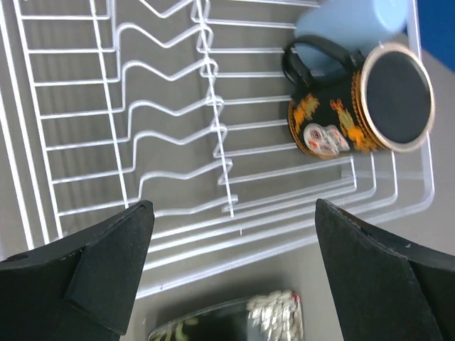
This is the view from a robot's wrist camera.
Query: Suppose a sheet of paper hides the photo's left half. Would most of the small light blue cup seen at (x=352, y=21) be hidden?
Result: no
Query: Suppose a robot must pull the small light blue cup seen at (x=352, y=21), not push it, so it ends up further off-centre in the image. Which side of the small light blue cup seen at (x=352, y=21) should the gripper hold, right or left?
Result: right
